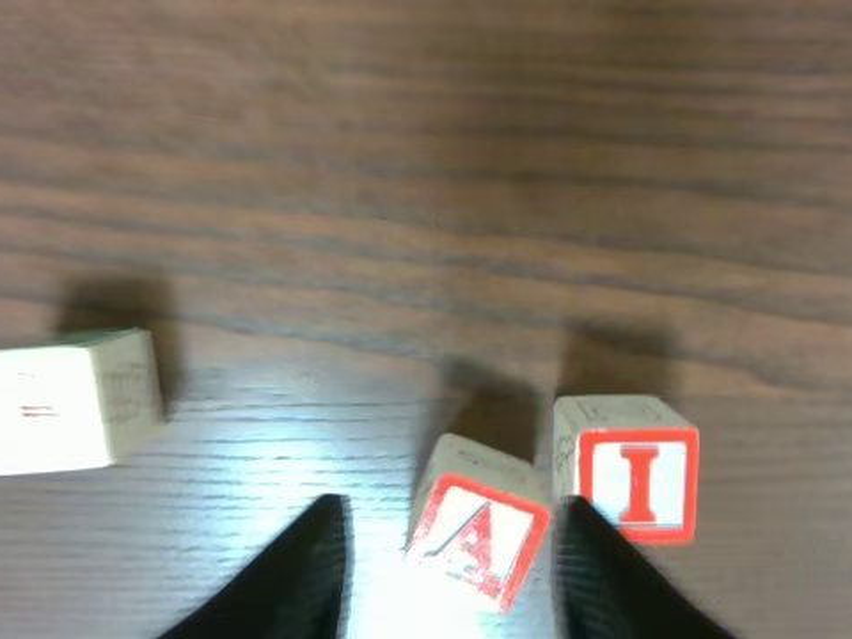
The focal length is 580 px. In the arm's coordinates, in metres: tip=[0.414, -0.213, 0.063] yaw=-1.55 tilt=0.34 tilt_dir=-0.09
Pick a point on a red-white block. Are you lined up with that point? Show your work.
Red-white block: pixel (481, 512)
Spot straight below the gripper: (435, 407)
Error right in the picture ≈ 0.011 m
Error up in the picture ≈ -0.017 m
Picture right, in the arm's axes = (cos(yaw), sin(yaw)) = (cos(-1.55), sin(-1.55)) = (0.021, -1.000)
Picture up, in the arm's axes = (-sin(yaw), cos(yaw)) = (1.000, 0.021)
Move = error right · picture right + error up · picture up = 0.011 · (0.021, -1.000) + (-0.017) · (1.000, 0.021) = (-0.017, -0.011) m
Target = tip + move = (0.414, -0.213) + (-0.017, -0.011) = (0.397, -0.224) m
Length of the move = √((-0.017)² + (-0.011)²) = 0.02025 m
Lined up (within 0.02 m)? 0.02025 ≥ 0.02, so no
